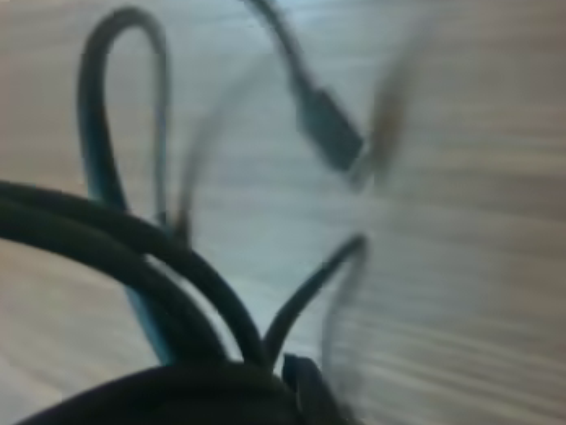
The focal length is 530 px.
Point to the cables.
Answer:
(317,126)

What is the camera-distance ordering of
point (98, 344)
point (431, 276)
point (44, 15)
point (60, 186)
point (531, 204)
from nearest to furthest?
point (531, 204)
point (431, 276)
point (44, 15)
point (60, 186)
point (98, 344)

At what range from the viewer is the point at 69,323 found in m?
0.327

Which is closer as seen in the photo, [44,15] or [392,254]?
[392,254]

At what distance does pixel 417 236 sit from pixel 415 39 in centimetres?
6.6

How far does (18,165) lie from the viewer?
29.7 cm

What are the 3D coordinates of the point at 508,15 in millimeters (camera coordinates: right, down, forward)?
(63, -55, 146)

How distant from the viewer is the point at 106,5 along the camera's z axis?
8.71 inches

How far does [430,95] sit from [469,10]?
27mm

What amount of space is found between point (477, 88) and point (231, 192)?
0.346 ft

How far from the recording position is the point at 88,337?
320 millimetres

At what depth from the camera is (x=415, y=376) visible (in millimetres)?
204

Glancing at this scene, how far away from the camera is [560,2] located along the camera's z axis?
0.455 ft

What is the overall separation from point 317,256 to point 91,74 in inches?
5.31

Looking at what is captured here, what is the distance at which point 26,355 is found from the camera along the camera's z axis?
37.4 centimetres

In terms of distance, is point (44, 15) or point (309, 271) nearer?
point (309, 271)

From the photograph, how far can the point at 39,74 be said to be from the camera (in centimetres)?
26.0

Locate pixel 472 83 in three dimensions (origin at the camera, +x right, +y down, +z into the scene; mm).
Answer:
(56, -38, 157)
